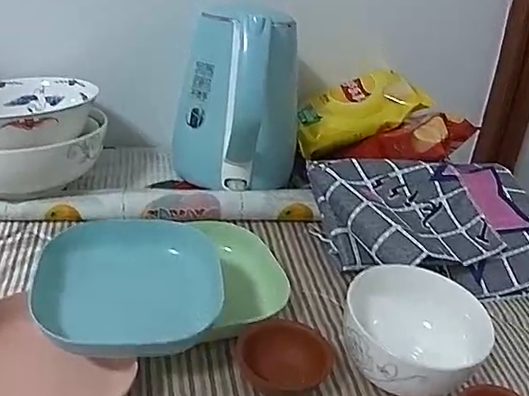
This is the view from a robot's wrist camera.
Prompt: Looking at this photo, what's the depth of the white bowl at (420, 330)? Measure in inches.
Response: roughly 17.6 inches

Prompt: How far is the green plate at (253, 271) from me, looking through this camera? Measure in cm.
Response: roughly 51.0 centimeters

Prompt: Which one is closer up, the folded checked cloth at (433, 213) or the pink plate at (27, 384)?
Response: the pink plate

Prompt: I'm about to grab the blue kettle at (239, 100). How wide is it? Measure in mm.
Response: roughly 132 millimeters

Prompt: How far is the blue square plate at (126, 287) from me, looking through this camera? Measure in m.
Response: roughly 0.431 meters

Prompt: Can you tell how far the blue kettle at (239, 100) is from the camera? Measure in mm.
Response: roughly 512 millimeters

